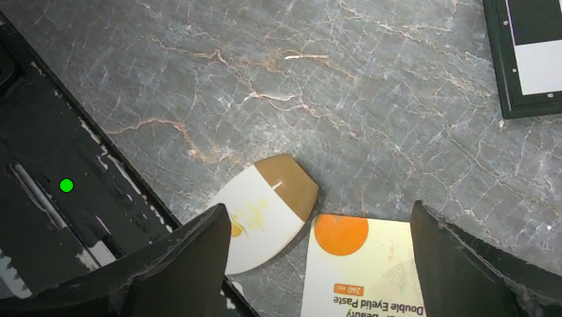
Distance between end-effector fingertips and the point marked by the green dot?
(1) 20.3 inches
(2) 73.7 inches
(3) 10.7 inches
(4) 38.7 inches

3

